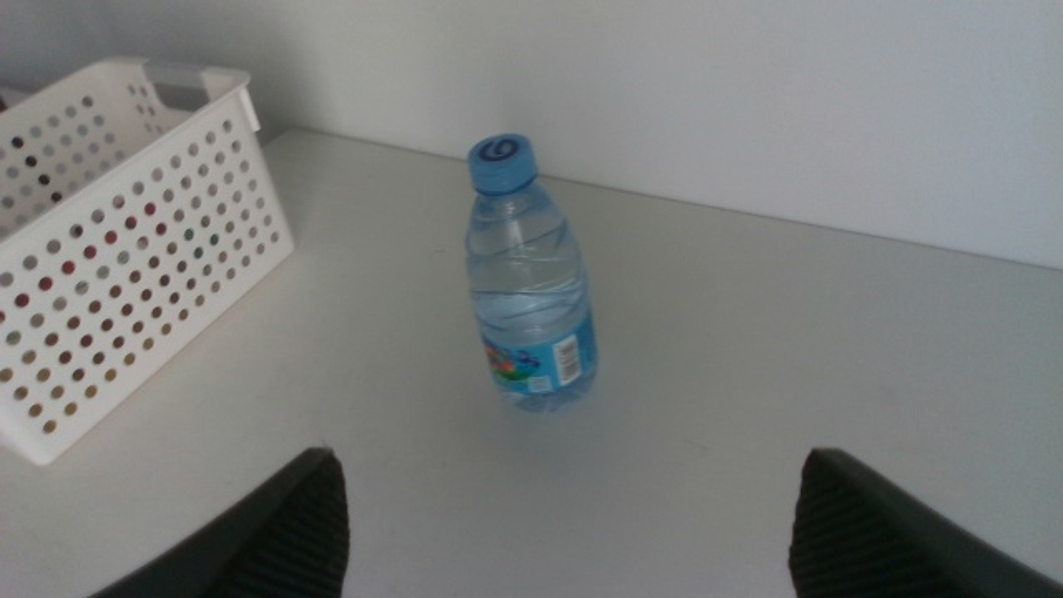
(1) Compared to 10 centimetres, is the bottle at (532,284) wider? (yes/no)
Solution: no
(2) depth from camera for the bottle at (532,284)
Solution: 385 millimetres
